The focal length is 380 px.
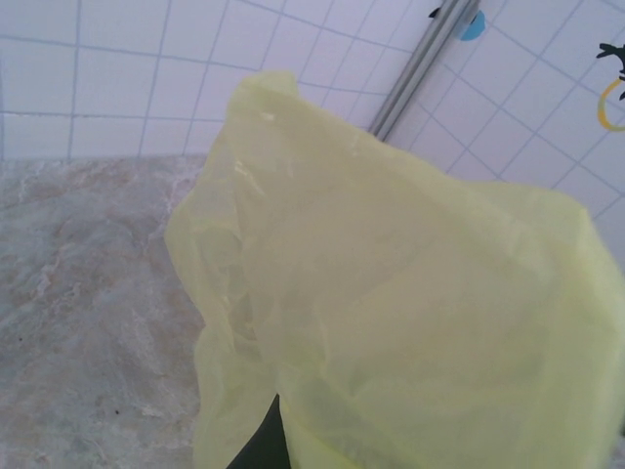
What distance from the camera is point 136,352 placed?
298 millimetres

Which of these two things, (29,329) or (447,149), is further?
(447,149)

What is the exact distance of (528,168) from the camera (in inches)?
23.07

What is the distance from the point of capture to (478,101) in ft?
2.045

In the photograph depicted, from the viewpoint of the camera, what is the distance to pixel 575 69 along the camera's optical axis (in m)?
0.525

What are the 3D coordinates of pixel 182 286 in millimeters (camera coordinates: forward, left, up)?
(357, 121, -47)

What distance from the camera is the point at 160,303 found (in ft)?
1.102

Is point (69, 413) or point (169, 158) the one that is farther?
point (169, 158)

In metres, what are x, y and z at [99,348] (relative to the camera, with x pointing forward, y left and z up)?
(0.288, 0.161, -0.085)

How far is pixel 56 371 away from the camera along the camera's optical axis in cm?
26.5

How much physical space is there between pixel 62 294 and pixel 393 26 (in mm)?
567

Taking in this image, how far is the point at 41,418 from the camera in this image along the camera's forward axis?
243 millimetres

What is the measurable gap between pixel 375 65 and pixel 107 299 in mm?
531

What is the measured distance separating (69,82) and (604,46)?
2.124 ft

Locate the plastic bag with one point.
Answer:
(391, 294)

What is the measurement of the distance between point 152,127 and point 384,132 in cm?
43.5

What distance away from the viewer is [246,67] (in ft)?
1.600

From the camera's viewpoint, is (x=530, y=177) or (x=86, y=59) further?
(x=530, y=177)
